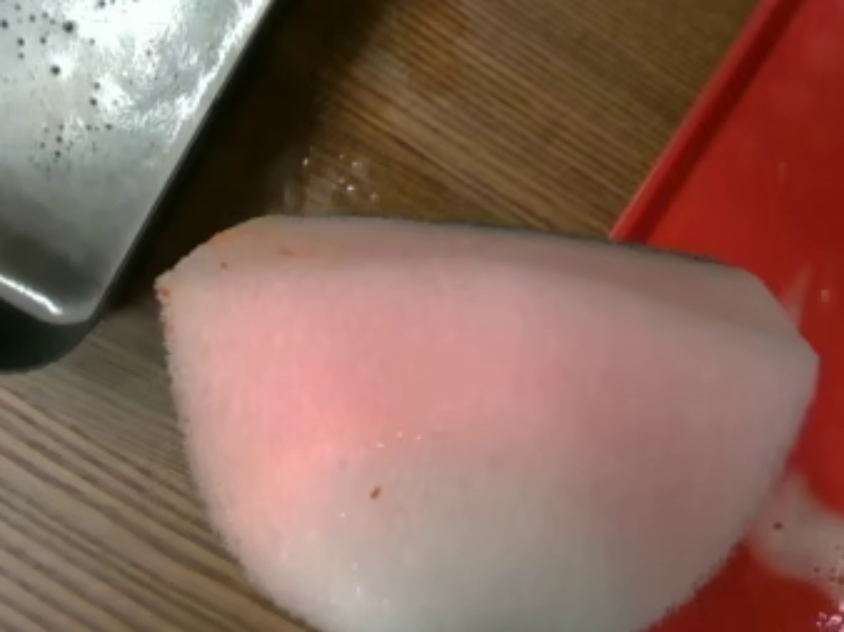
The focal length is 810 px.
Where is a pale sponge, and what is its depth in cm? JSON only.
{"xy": [495, 405], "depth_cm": 7.6}
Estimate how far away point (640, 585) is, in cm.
7.7
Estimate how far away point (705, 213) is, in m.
0.243
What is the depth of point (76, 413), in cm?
23.7
